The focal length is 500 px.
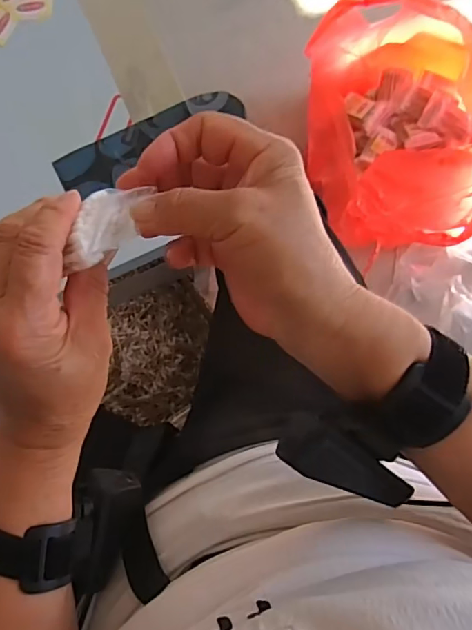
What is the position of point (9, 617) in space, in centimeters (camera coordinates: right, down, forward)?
(-11.5, 15.4, 23.5)

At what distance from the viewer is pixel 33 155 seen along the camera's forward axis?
482 mm

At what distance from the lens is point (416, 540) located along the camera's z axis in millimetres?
259

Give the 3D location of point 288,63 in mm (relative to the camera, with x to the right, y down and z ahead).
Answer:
(97, -491, 1026)

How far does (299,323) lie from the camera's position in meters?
0.232

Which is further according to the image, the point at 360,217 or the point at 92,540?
the point at 360,217

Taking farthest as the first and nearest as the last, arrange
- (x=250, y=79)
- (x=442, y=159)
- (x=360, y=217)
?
1. (x=250, y=79)
2. (x=442, y=159)
3. (x=360, y=217)

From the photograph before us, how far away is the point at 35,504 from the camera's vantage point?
9.52 inches

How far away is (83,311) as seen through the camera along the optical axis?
242 mm

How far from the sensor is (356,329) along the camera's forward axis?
230 mm

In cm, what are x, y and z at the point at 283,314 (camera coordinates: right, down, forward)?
(2.1, 0.0, 23.3)

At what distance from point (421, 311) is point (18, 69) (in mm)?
718

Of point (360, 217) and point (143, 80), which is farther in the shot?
point (360, 217)

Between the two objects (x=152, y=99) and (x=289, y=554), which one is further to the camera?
(x=152, y=99)

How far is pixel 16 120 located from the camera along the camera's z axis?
0.490m

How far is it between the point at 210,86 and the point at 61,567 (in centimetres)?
96.2

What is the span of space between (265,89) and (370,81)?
0.200 m

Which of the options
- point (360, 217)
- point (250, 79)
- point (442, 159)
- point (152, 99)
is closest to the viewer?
point (152, 99)

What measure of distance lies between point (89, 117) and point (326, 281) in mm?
372

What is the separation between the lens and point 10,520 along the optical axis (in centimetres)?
24.1

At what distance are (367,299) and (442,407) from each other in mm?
60

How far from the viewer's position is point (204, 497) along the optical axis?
1.021 feet

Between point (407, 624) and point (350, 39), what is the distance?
0.943 metres
